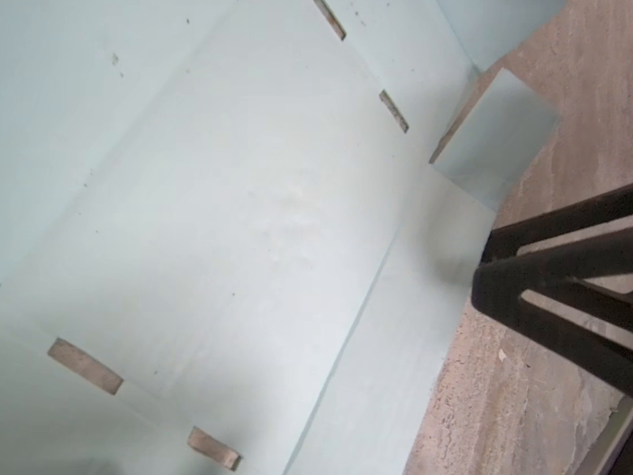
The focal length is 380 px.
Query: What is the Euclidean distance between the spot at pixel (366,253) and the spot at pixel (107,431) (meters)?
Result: 0.108 meters
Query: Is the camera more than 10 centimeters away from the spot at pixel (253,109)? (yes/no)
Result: yes
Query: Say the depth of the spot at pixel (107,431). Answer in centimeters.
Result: 8.5 centimeters
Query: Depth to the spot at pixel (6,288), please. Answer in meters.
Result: 0.075 meters
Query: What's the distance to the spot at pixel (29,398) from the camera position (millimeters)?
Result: 75 millimeters
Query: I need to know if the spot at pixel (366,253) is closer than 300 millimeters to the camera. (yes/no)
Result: yes
